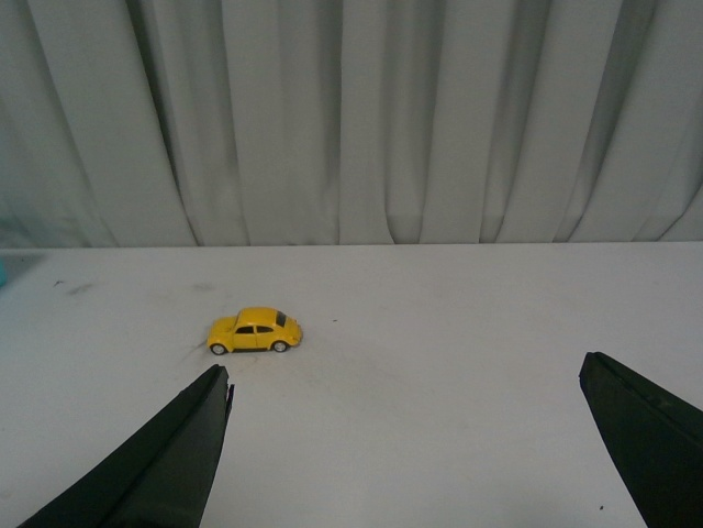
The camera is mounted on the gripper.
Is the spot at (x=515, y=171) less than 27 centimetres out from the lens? no
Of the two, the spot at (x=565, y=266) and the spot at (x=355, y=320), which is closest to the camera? the spot at (x=355, y=320)
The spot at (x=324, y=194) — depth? 63.5 centimetres
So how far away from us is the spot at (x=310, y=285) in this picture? 60.9 centimetres
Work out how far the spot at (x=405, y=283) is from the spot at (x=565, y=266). 25.4 centimetres
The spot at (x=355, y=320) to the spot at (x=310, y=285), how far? 9.9 centimetres
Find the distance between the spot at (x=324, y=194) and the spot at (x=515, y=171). 27.1 centimetres
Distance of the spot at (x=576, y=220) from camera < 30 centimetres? no
